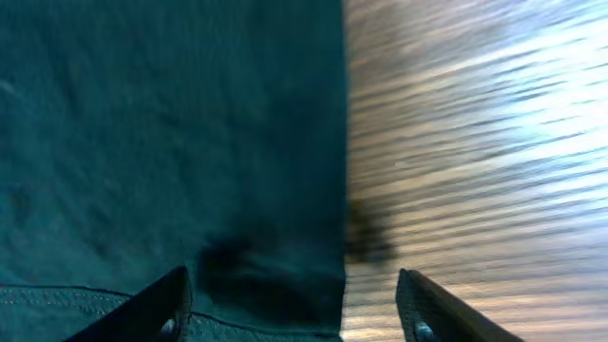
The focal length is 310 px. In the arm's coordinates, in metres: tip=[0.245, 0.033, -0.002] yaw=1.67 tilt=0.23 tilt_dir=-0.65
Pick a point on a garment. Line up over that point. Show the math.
Garment: pixel (174, 98)
Where the gripper would land: (307, 248)
Gap right in the picture: about -0.037 m
Gap up in the picture: about 0.051 m
Picture right, in the arm's axes = (cos(yaw), sin(yaw)) = (cos(1.67), sin(1.67)) = (-0.099, 0.995)
Picture up, in the arm's axes = (-sin(yaw), cos(yaw)) = (-0.995, -0.099)
Move = gap right * picture right + gap up * picture up = -0.037 * (-0.099, 0.995) + 0.051 * (-0.995, -0.099) = (-0.047, -0.042) m
Target = tip + move = (0.245, 0.033) + (-0.047, -0.042) = (0.198, -0.009) m
Distance to move = sqrt((-0.047)^2 + (-0.042)^2) = 0.063 m
Lined up before moving (within 0.02 m)? 0.063 >= 0.02, so no
